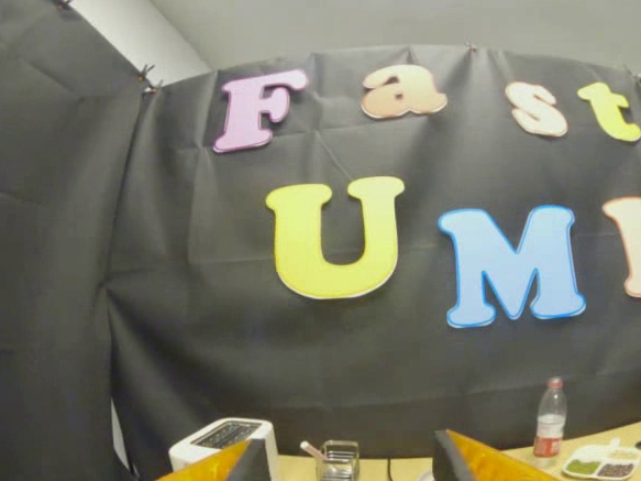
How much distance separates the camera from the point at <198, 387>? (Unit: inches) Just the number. 32
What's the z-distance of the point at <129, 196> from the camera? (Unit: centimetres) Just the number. 106
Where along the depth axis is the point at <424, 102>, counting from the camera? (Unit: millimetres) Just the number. 1014
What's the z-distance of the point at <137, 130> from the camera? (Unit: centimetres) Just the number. 120
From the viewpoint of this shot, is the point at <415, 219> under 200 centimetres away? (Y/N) Y
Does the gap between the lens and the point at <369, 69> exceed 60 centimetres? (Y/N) Y
